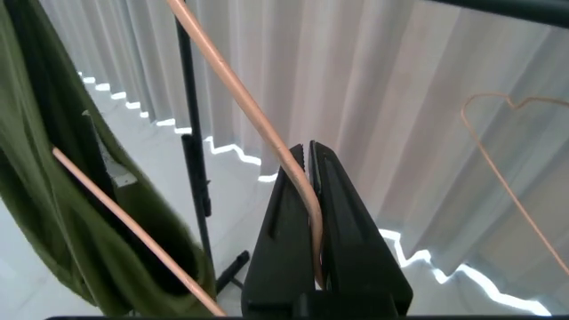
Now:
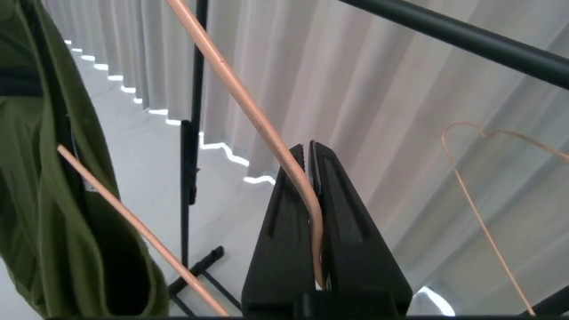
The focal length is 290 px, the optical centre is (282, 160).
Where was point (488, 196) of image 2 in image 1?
[518, 168]
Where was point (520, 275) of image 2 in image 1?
[564, 246]
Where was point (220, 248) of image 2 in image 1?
[246, 253]
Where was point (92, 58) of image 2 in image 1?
[93, 79]
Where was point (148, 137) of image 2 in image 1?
[158, 149]
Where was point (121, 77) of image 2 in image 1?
[124, 94]
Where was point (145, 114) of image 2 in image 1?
[153, 127]
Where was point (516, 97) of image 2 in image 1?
[539, 57]
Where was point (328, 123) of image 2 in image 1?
[336, 111]
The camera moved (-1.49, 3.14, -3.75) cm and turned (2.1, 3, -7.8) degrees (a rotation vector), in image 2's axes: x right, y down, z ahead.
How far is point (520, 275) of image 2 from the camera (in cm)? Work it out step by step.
Same point in image 1: (564, 246)
Lens distortion: small
With the camera's turn undone = (564, 246) rotated by (-2.1, -3, 7.8) degrees = (525, 289)
Parallax in y = 289 - 275 = 14 px
Pixels from centre = 289 - 160 = 129 px
Depth = (focal length * move down - pixels from centre * move ahead) / parallax = (290 * 3.14 - 129 * (-3.75)) / 14 = (910.6 - (-483.75)) / 14 = 1394.35 / 14 = 99.6 cm
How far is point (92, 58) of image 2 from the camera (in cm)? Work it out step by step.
Same point in image 1: (93, 79)
Lens distortion: small
With the camera's turn undone = (93, 79) rotated by (-2.1, -3, 7.8) degrees = (86, 61)
Parallax in x = 86 - 92 = -6 px, too small to triangulate
Estimated depth ≈ 218.2 cm
